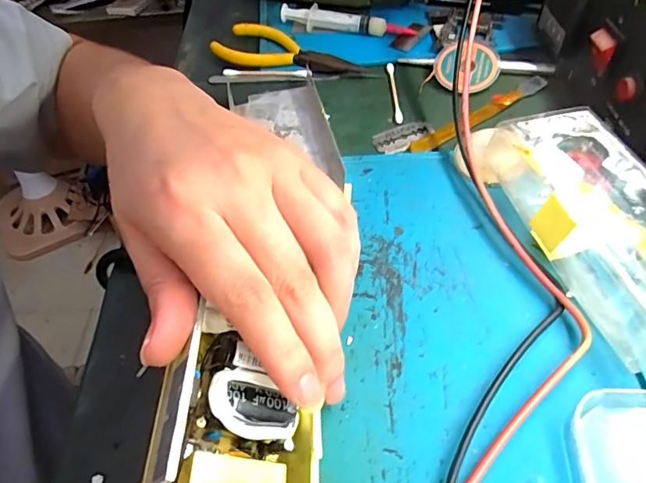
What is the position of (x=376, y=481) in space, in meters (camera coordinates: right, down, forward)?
(0.021, 0.094, 0.184)

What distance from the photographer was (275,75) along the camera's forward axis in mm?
369

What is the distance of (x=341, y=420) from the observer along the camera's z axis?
0.201 meters

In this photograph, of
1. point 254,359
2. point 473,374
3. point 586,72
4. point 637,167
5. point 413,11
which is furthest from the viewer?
point 413,11

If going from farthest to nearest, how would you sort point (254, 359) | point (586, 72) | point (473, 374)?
1. point (586, 72)
2. point (473, 374)
3. point (254, 359)

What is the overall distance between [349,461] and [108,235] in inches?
49.59

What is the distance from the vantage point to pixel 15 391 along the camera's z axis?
296 mm

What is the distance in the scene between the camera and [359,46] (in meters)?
0.400

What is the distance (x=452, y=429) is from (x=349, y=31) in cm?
33.1

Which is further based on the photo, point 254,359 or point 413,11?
point 413,11

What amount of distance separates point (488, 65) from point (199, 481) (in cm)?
32.8

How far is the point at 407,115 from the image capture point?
1.092 ft

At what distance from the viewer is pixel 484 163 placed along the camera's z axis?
27.5 cm

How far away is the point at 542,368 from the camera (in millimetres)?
204

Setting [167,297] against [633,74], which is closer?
[167,297]

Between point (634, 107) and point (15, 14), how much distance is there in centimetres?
39.0

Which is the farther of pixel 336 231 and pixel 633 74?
pixel 633 74

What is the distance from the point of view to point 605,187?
224 mm

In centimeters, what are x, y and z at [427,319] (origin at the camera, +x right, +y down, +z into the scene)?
(5.1, 3.8, 22.7)

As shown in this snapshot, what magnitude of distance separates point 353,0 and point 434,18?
0.245ft

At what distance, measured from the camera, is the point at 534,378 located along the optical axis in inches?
7.95

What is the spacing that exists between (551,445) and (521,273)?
0.083 m

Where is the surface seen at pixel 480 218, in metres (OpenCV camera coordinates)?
(0.089, -0.013, 0.264)
